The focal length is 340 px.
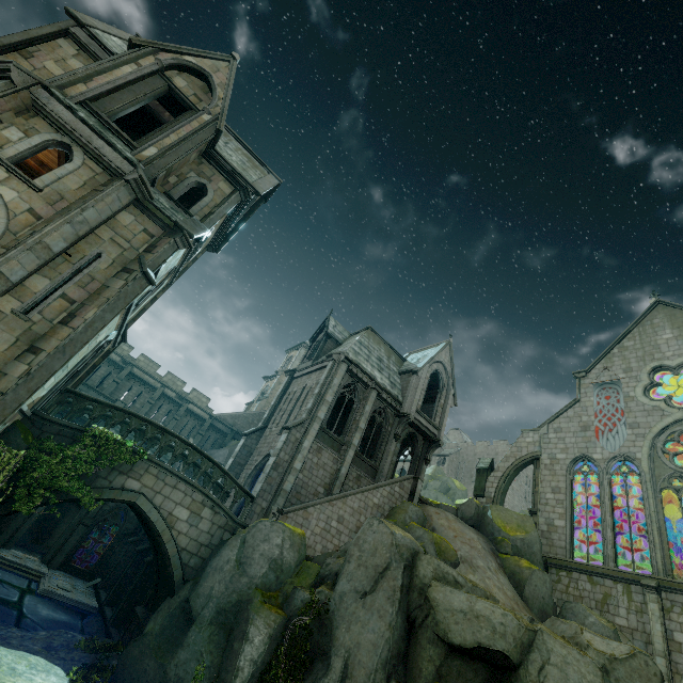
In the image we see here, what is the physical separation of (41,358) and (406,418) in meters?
21.9

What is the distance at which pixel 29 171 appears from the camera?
1645 cm

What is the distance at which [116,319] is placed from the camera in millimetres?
12977

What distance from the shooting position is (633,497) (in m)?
29.8

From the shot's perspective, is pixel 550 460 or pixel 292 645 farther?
pixel 550 460

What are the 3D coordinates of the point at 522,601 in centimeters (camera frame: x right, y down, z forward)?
(893, 1283, 1686)

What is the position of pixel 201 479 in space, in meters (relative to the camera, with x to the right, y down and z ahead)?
(-12.23, 12.04, 29.75)

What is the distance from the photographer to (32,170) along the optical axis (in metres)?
16.4

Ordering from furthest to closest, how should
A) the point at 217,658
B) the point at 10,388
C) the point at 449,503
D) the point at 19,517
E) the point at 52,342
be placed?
the point at 449,503 → the point at 19,517 → the point at 217,658 → the point at 52,342 → the point at 10,388

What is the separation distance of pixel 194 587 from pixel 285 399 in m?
16.9

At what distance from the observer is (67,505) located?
29.0 metres

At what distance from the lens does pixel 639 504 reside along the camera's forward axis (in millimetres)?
29344

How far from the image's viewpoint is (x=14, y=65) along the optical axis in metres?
10.3

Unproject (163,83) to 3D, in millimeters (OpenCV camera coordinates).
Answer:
(-7703, -11173, 14805)

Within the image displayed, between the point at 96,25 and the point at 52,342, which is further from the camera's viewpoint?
the point at 96,25

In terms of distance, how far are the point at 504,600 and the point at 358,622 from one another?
9.11 m

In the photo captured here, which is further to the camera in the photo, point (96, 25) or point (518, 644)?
point (96, 25)

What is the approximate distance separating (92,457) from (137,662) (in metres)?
7.04

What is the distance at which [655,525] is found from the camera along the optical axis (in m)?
18.8

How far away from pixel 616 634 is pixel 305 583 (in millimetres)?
15918

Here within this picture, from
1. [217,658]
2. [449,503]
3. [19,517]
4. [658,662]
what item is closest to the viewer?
[217,658]

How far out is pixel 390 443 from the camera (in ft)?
83.9

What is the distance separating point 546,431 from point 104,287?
29684 millimetres
